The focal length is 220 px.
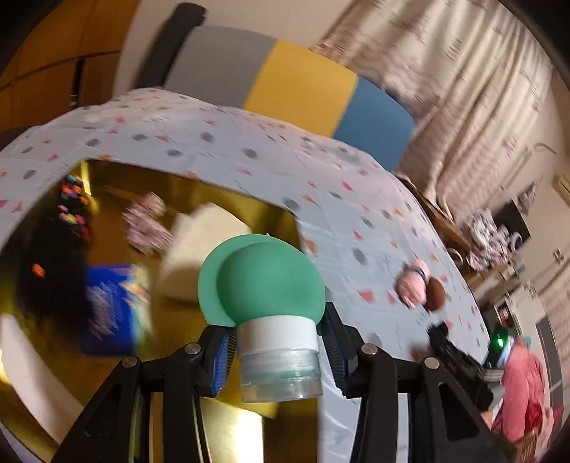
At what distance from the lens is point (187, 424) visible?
40mm

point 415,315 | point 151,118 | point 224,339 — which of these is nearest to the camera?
point 224,339

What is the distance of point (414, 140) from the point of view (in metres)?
0.970

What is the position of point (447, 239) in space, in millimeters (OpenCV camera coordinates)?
(980, -52, 1002)

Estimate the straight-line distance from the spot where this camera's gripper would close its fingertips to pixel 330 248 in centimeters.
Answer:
21.4

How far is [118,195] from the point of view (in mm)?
213

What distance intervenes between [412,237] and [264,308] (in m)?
0.535

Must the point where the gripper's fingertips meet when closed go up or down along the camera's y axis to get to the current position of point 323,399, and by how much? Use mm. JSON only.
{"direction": "down", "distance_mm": 105}

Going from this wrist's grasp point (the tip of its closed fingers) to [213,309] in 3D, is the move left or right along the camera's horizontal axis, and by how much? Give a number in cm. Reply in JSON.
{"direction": "left", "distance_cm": 3.0}

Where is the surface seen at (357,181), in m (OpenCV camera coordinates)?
(0.217, -0.190, 0.569)

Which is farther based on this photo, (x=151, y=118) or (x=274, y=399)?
(x=151, y=118)

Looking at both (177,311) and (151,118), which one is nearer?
(177,311)

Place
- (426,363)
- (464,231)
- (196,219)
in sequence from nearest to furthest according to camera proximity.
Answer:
(426,363), (196,219), (464,231)

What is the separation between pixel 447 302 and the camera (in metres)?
0.401

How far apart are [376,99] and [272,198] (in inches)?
32.86

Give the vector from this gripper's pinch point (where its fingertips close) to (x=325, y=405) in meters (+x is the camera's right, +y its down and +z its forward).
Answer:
(0.043, 0.111, 0.032)

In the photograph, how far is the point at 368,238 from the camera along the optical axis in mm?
410

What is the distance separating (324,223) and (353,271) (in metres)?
0.101

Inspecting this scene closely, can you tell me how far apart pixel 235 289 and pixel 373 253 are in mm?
346

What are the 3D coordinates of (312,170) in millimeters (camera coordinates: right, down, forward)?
(85, -202, 537)

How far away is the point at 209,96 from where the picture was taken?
27.34 inches

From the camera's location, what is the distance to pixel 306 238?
317mm

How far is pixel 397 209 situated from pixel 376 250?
23.6 centimetres

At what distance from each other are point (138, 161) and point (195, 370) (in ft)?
1.112

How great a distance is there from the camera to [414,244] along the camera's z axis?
48.1cm

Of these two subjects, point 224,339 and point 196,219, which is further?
point 196,219

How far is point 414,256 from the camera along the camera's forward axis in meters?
0.452
